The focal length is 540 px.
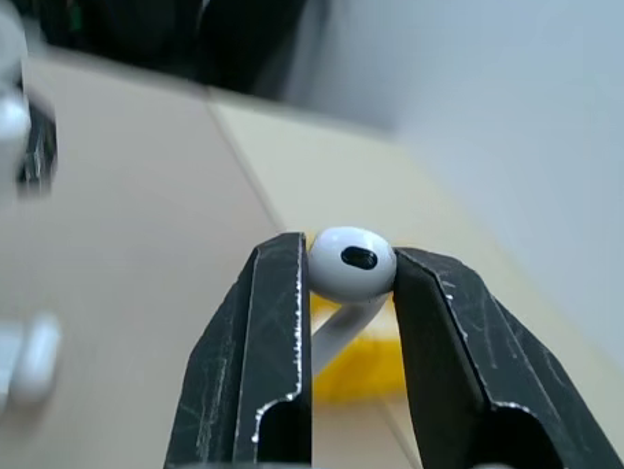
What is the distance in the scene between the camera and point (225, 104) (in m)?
0.741

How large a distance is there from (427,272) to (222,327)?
32mm

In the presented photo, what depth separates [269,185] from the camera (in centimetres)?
60.5

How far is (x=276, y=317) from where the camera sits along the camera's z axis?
67 millimetres

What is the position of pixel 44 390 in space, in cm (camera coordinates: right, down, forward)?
(-14.3, 8.3, 29.0)

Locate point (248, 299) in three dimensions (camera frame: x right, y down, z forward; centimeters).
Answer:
(-0.8, 0.8, 7.0)

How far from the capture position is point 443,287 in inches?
2.97

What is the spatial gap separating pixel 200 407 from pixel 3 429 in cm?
26.4

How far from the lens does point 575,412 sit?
0.060m

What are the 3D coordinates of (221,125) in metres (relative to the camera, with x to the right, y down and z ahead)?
(-0.114, -0.138, 0.685)

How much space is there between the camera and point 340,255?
9.4 cm

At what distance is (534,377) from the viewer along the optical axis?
0.062 meters

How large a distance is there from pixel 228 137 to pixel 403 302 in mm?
598

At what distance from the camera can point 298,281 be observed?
7.5cm

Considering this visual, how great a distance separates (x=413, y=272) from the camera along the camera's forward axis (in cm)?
8.6
